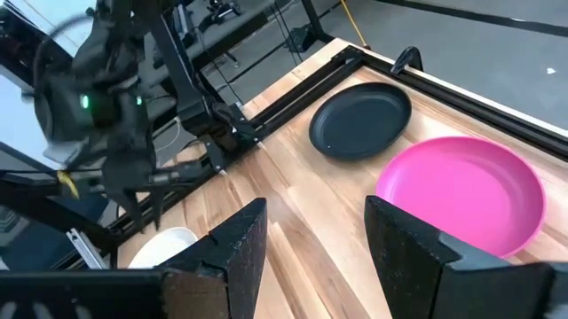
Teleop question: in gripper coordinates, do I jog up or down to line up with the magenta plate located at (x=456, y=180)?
It's down.
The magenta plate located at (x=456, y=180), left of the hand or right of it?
Should be right.
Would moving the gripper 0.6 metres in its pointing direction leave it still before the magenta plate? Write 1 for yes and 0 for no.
0
